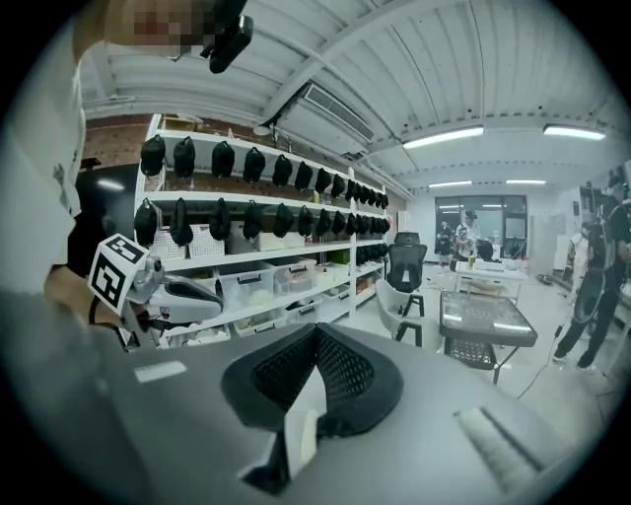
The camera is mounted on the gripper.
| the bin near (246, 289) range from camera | 1.0 m. |
